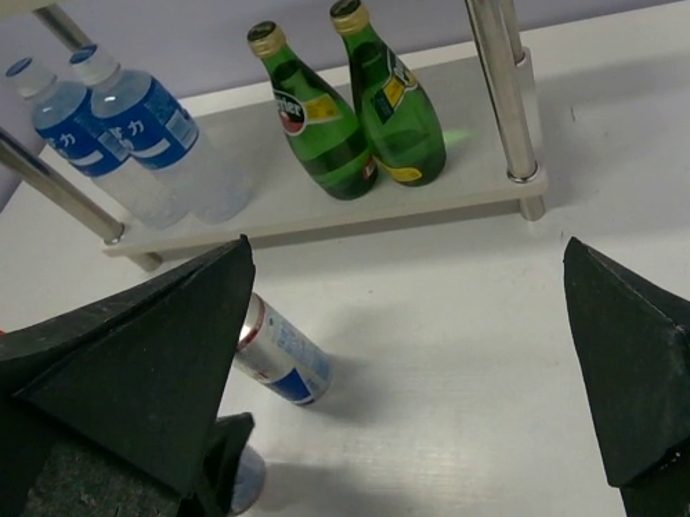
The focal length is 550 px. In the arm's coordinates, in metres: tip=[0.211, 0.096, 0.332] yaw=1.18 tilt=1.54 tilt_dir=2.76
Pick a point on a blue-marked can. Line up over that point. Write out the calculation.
Blue-marked can: at (277, 355)
Spot straight below the gripper: (554, 480)
Gap right in the picture ≈ -0.189 m
Gap up in the picture ≈ 0.079 m
Picture right, in the arm's axes = (cos(yaw), sin(yaw)) = (cos(1.18), sin(1.18)) = (0.381, 0.925)
Picture up, in the arm's axes = (-sin(yaw), cos(yaw)) = (-0.925, 0.381)
Move = gap right × picture right + gap up × picture up = -0.189 × (0.381, 0.925) + 0.079 × (-0.925, 0.381) = (-0.145, -0.145) m
Target = tip + move = (0.211, 0.096) + (-0.145, -0.145) = (0.066, -0.049) m
Length of the move = √((-0.145)² + (-0.145)²) = 0.205 m
Lined up before moving (within 0.02 m)? 0.205 ≥ 0.02, so no
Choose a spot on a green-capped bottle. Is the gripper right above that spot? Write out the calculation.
Green-capped bottle: at (393, 107)
Spot straight below the gripper: (554, 480)
Gap right in the picture ≈ -0.076 m
Gap up in the picture ≈ 0.250 m
Picture right, in the arm's axes = (cos(yaw), sin(yaw)) = (cos(1.18), sin(1.18)) = (0.381, 0.925)
Picture up, in the arm's axes = (-sin(yaw), cos(yaw)) = (-0.925, 0.381)
Move = gap right × picture right + gap up × picture up = -0.076 × (0.381, 0.925) + 0.250 × (-0.925, 0.381) = (-0.260, 0.025) m
Target = tip + move = (0.211, 0.096) + (-0.260, 0.025) = (-0.049, 0.121) m
Length of the move = √((-0.260)² + 0.025²) = 0.261 m
Lined up (within 0.02 m)? 0.261 ≥ 0.02, so no
